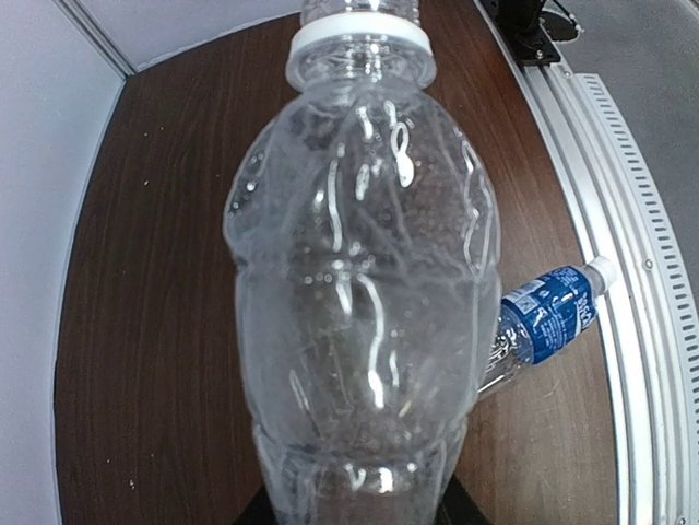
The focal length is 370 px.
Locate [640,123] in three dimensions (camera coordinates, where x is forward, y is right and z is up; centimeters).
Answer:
(35.4, 36.7, 19.6)

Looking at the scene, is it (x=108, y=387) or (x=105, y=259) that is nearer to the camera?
(x=108, y=387)

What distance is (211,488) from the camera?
12.54 inches

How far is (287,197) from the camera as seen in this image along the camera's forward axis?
0.06 metres

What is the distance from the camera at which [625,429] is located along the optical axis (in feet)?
0.86

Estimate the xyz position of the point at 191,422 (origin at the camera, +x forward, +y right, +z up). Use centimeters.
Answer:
(34.5, -17.9, -16.0)

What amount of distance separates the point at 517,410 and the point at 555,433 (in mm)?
45

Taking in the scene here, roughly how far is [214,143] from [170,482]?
0.44m

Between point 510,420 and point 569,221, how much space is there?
0.685 ft

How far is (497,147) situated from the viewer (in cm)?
38.2

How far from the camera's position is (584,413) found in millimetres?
278

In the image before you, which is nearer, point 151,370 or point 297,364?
point 297,364

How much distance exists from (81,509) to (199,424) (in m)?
0.27

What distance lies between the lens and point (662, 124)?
346 mm

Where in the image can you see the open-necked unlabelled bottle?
[360, 306]

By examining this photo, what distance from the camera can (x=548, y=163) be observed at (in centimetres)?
36.3

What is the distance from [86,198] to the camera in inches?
19.69

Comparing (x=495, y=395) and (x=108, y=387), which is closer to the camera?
(x=495, y=395)
